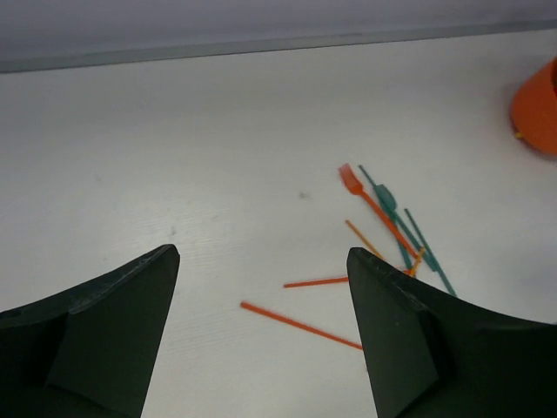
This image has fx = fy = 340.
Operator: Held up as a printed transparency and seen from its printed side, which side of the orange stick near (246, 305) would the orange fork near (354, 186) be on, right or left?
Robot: right
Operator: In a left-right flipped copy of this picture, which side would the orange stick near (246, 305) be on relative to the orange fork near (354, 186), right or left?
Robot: right
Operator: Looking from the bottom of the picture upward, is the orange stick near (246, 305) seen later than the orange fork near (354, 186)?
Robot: no
